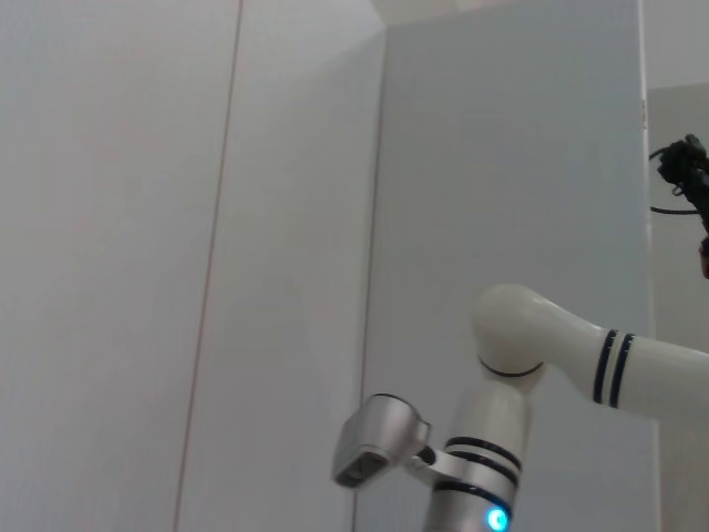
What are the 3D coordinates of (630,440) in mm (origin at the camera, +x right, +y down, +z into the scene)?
(348, 211, 836)

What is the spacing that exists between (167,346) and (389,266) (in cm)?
48.2

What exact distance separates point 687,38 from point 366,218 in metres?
1.607

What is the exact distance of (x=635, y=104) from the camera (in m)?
0.934

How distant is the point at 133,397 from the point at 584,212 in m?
0.645

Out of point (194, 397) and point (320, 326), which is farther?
point (320, 326)

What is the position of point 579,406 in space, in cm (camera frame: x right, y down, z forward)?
(29.8, 17.5, 86.9)

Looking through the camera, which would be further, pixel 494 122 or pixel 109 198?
pixel 494 122

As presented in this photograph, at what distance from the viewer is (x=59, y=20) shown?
504 mm

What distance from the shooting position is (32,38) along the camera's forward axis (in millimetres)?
482

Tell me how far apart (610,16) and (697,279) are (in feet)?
3.810

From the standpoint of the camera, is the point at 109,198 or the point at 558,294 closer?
the point at 109,198

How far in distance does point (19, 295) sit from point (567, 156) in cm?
74.4

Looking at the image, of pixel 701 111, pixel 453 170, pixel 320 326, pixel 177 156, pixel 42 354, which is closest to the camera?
pixel 42 354

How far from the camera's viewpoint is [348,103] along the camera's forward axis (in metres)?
0.990

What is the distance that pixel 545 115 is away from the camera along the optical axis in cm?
98.1

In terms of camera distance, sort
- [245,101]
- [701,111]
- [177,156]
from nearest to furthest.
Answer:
[177,156] < [245,101] < [701,111]

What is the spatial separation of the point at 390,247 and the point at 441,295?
11.3cm

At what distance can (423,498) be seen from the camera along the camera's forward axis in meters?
0.924

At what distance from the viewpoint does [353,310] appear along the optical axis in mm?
983

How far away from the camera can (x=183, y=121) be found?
0.637 metres

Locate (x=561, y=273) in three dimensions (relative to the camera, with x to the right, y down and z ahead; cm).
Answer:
(29.0, 0.5, 91.9)

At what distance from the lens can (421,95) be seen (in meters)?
1.076
